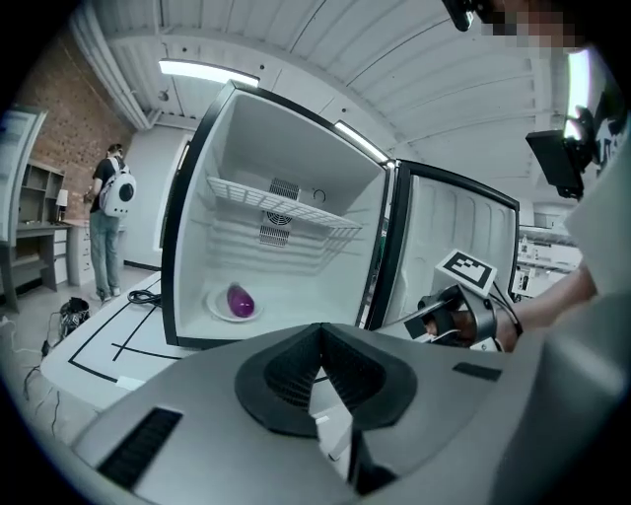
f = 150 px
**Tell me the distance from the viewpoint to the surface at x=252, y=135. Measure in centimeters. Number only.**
26.0

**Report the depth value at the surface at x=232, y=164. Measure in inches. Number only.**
12.5

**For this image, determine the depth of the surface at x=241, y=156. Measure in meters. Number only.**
0.321

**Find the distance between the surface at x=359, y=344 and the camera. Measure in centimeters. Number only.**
7.4

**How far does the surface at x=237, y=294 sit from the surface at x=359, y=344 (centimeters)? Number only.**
25.8

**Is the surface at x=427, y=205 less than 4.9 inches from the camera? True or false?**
False.

